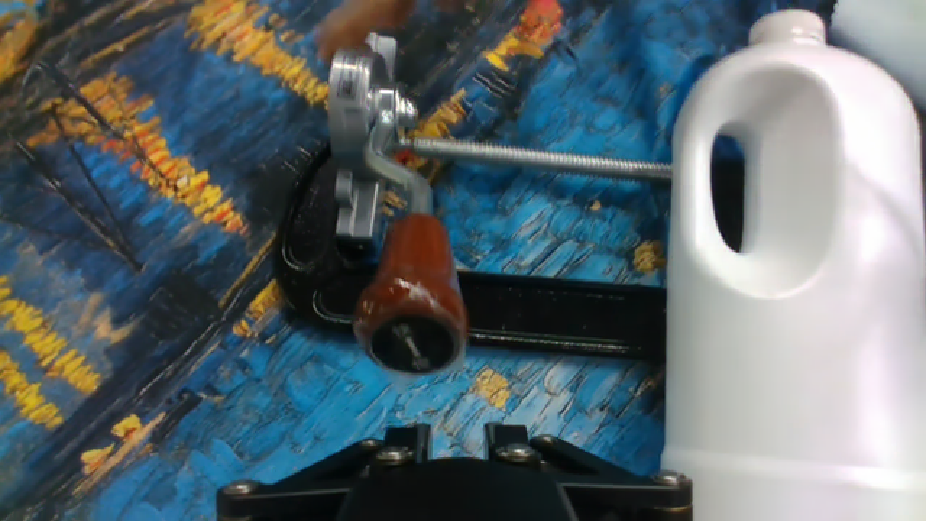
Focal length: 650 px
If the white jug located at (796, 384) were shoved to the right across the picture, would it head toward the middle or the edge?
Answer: The edge.
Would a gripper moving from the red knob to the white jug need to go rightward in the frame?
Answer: Yes.
